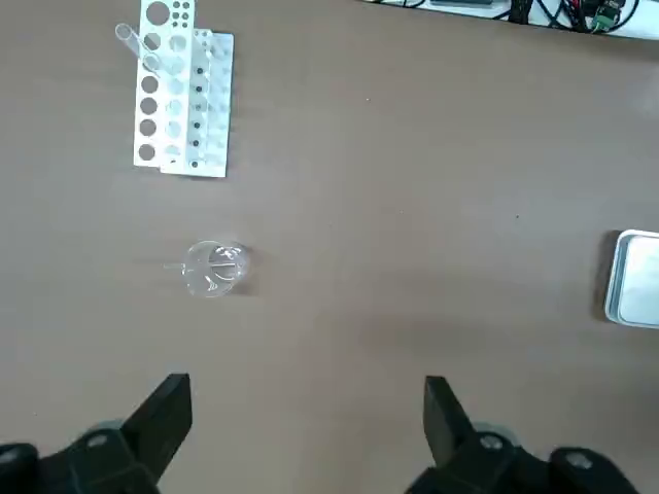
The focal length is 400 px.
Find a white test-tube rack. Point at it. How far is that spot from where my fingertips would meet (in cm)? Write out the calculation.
Where the fingertips would meet: at (310, 382), depth ≈ 15.6 cm
White test-tube rack: at (183, 61), depth ≈ 52.2 cm
Forward = object depth - fingertip depth = 52.2 - 15.6 = 36.6 cm
Right of the fingertips ≈ -18.6 cm
Down from the fingertips ≈ -30.3 cm
Distance = √(forward² + right² + down²) = √(36.6² + (-18.6)² + (-30.3)²) = 51.0 cm
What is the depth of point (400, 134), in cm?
62.6
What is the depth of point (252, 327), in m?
0.643
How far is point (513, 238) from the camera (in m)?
0.638
